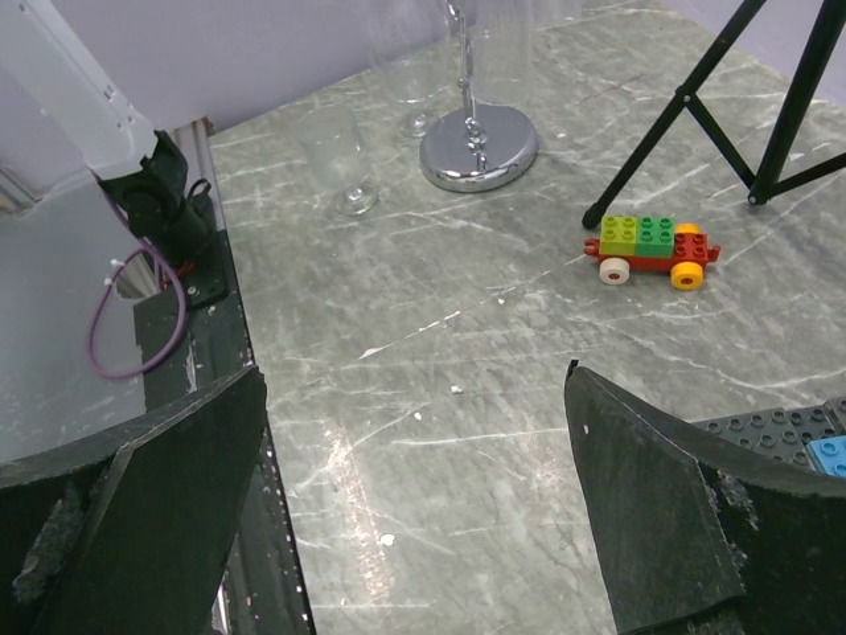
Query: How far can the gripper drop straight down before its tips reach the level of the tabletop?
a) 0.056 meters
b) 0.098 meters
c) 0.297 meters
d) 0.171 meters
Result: c
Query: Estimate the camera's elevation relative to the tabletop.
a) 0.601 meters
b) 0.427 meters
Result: b
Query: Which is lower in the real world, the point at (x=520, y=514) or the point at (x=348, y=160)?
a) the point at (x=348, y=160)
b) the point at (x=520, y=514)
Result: b
